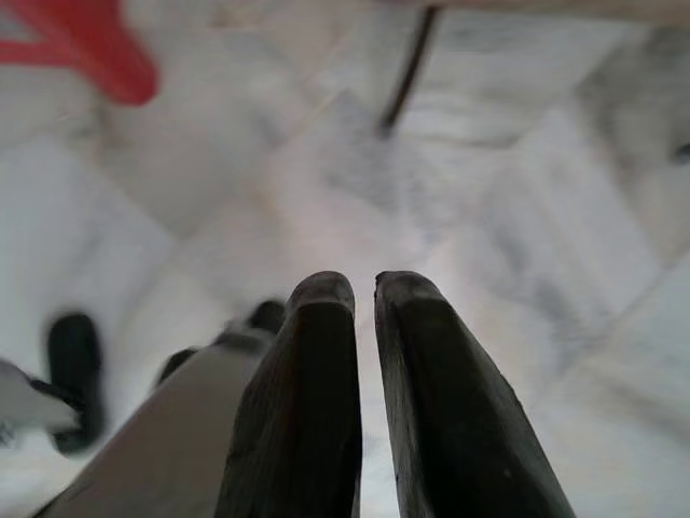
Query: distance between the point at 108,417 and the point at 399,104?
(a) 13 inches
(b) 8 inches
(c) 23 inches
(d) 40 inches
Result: (c)
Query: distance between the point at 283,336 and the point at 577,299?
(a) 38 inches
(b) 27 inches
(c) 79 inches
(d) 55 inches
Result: (b)
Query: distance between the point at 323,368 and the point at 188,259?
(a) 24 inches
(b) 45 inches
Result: (a)
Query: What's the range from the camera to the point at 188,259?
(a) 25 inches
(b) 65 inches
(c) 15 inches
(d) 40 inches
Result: (a)
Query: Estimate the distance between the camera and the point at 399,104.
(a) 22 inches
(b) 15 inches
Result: (a)
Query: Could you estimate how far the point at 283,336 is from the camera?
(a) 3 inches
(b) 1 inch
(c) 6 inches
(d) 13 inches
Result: (a)
